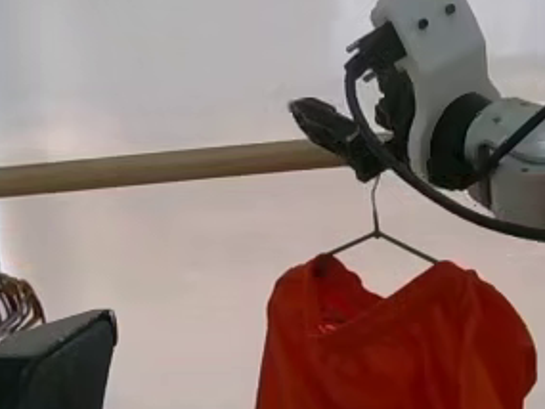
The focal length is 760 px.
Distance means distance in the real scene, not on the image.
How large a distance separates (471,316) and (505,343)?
0.032 meters

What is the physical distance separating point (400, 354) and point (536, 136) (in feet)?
0.822

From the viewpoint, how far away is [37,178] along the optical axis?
679 mm

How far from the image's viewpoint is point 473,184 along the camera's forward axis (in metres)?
0.424

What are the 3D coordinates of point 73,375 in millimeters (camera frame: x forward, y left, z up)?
(87, 23, -20)

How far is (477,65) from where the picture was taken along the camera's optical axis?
0.419 m

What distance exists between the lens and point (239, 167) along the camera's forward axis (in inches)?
27.35

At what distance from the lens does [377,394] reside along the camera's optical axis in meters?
0.593

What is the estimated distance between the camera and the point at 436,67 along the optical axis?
413 mm

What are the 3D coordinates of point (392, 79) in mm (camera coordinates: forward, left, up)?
(439, -69, 70)

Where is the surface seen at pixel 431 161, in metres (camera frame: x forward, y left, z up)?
(0.437, -0.091, 0.024)

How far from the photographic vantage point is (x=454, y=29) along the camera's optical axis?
0.413m

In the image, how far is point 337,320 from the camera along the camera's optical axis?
66.4cm

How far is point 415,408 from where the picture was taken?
571mm
